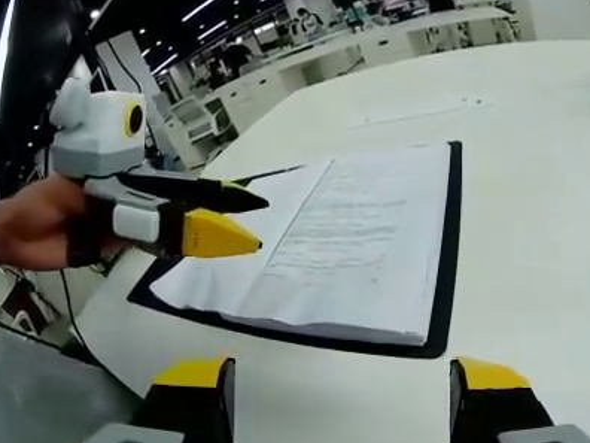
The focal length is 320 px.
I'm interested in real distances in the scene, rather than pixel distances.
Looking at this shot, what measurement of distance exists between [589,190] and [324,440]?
34.1 centimetres

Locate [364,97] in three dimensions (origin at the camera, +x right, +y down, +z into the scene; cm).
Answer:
(17.2, -32.1, 75.7)

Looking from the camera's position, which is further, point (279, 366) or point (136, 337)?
point (136, 337)

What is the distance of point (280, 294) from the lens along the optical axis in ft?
0.991

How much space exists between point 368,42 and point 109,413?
8.447 feet

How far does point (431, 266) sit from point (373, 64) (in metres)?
2.398

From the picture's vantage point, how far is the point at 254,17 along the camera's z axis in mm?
5149

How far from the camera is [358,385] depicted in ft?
0.664

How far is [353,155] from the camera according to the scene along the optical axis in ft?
1.570

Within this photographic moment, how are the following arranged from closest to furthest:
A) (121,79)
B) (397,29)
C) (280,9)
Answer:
(397,29) → (121,79) → (280,9)

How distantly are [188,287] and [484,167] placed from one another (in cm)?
40.5

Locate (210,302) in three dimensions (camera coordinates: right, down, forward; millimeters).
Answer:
(-98, 91, 346)

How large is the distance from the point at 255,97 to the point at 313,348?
2835 millimetres

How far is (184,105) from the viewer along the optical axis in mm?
3188

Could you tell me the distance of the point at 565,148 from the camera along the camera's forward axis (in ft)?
0.915

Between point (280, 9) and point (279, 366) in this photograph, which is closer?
point (279, 366)

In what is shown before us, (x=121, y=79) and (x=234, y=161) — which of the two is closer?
(x=234, y=161)

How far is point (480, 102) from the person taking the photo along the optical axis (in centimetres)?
47.5

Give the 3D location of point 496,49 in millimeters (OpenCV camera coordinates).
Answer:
(610, -549, 730)

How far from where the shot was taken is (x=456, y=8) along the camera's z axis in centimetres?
334.7

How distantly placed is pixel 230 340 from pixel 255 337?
1.21 inches

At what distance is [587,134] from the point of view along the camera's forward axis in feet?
0.902

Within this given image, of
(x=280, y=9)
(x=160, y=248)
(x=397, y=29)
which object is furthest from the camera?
(x=280, y=9)
